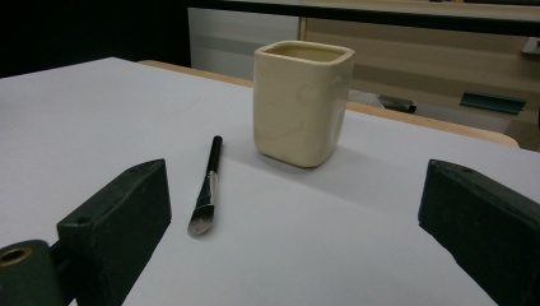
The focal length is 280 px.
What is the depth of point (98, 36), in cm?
120.3
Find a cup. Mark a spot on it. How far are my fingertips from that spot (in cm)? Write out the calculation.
Where the fingertips would meet: at (291, 169), depth ≈ 11.2 cm
Cup: at (302, 69), depth ≈ 22.6 cm
Forward = object depth − fingertip depth = 22.6 − 11.2 = 11.4 cm
Right of the fingertips ≈ 1.8 cm
Down from the fingertips ≈ -7.4 cm
Straight-line distance = √(forward² + right² + down²) = √(11.4² + 1.8² + (-7.4)²) = 13.7 cm
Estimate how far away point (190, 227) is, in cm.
20.3
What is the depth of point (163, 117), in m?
0.374
